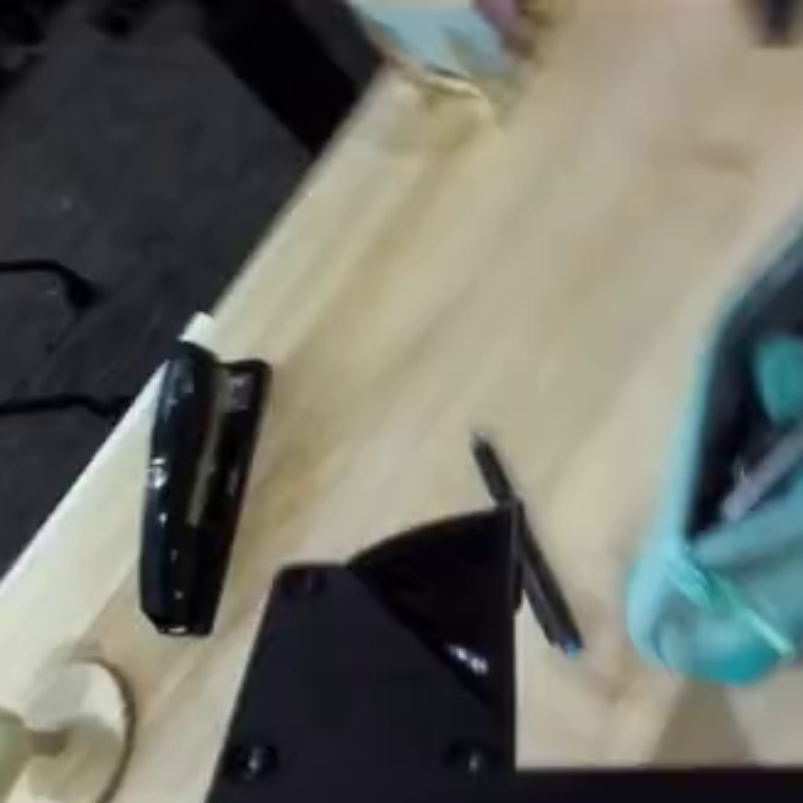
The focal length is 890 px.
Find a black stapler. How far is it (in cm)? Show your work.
Pixel: (214, 391)
Edges: (160, 629), (220, 363)
Apparent span = sqrt((220 - 160)^2 + (629 - 363)^2) = 273 px
Actual span: about 17.1 cm
Depth = focal length * actual span / apparent span = 890 * 17.1 / 273 = 55.7 cm
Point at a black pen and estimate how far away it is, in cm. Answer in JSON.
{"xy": [546, 600], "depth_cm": 45.2}
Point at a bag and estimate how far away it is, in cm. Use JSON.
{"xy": [737, 588], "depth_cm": 38.2}
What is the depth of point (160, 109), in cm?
221.1
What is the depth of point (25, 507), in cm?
192.1
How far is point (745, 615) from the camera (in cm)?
38.7
